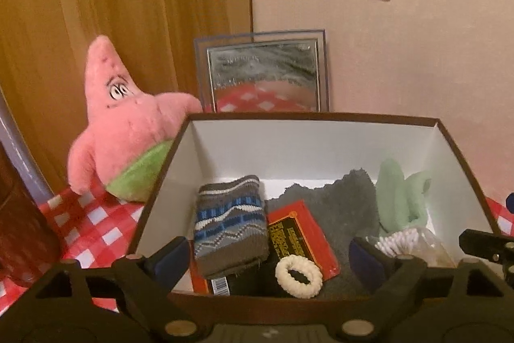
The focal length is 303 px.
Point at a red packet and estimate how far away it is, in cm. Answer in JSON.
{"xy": [302, 240], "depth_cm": 33.6}
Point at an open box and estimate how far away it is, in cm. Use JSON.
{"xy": [460, 163], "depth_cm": 30.5}
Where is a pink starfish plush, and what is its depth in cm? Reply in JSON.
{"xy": [128, 139], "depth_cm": 36.0}
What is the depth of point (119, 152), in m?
0.358
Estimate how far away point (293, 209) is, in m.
0.365
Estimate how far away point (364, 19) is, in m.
0.431
